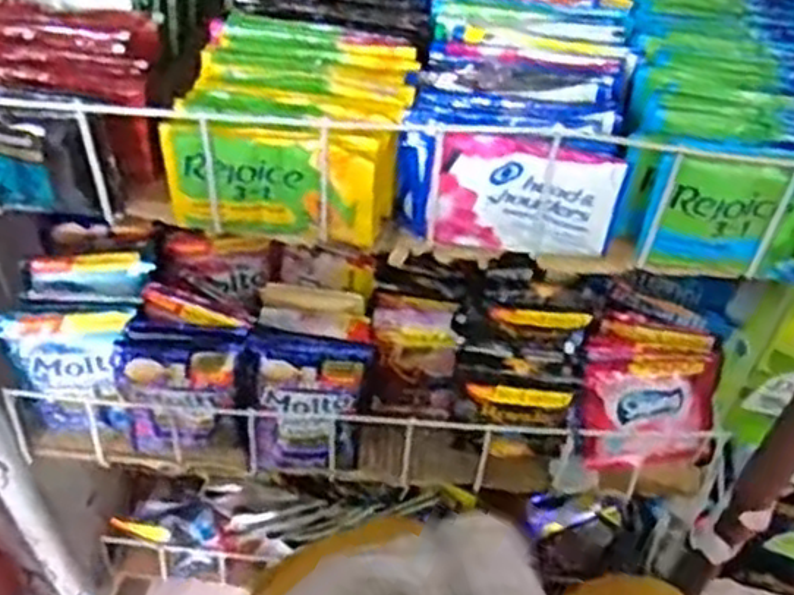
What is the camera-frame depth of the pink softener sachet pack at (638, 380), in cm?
64.4
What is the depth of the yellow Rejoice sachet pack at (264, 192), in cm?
42.6
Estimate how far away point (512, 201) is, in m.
0.419
